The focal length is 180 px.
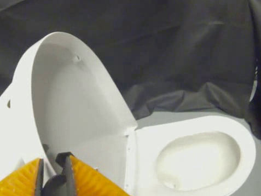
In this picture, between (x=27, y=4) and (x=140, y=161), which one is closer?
(x=140, y=161)

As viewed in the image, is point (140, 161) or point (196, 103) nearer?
point (140, 161)

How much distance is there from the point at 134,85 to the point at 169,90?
0.841ft

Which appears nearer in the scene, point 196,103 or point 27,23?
point 27,23

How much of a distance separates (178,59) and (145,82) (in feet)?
0.893

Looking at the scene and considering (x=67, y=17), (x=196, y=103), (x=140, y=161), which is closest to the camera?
(x=140, y=161)

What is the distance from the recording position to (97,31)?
2.556 feet

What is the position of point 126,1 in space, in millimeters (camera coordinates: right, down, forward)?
(26, -507, 718)

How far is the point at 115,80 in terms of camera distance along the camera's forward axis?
1038 mm

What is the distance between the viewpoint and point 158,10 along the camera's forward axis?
31.53 inches

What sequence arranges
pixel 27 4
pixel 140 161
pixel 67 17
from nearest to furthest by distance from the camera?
pixel 140 161 < pixel 27 4 < pixel 67 17

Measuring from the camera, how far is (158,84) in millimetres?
1160

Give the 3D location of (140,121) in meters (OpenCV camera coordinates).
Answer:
(0.076, 0.182, 1.230)

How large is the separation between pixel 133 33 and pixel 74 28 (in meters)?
0.301

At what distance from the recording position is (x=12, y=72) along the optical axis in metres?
0.731

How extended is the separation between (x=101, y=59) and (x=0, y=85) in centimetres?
57.0

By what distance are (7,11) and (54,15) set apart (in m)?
0.220

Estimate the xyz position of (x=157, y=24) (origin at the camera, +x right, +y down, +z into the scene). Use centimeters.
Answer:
(17.9, -42.3, 85.9)

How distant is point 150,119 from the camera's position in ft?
4.014

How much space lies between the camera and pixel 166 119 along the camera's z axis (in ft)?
3.867

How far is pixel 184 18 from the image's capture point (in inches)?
34.05

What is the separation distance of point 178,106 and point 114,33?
2.308 ft

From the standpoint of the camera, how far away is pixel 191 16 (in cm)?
85.0
